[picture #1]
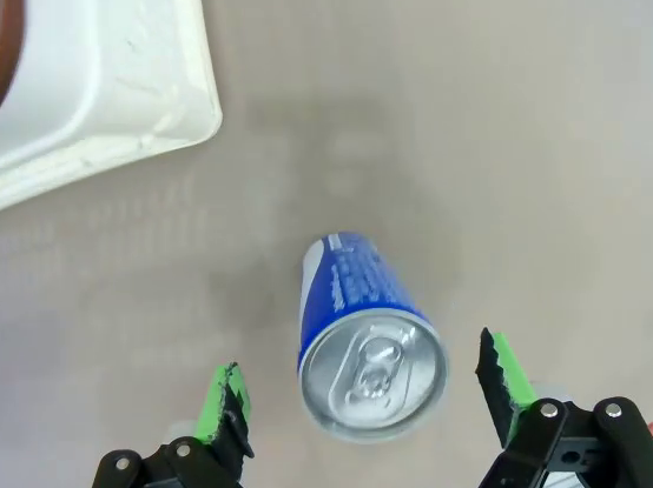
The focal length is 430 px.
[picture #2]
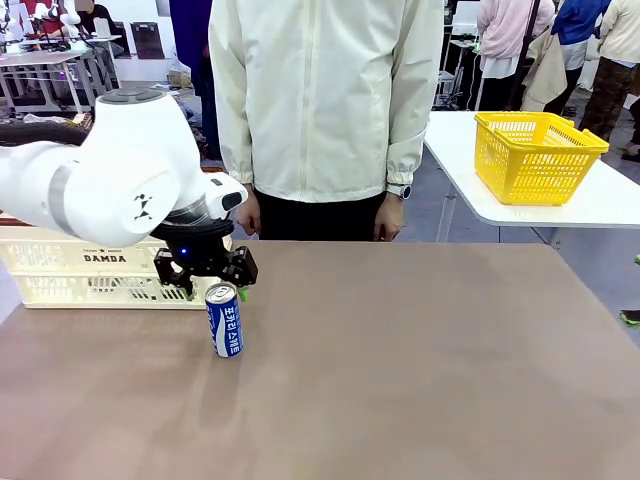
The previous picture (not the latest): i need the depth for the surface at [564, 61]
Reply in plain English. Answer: 24.5 centimetres.
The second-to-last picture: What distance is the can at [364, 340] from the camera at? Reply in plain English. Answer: Around 13.6 centimetres.
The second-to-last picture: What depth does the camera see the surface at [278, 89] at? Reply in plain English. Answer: Roughly 24.2 centimetres from the viewpoint.
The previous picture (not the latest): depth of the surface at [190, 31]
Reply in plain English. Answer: Maybe 21.8 centimetres.
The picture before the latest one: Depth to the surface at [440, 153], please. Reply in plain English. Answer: Looks like 25.5 centimetres.
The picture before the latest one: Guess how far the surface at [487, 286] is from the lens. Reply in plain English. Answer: Around 27.4 centimetres.
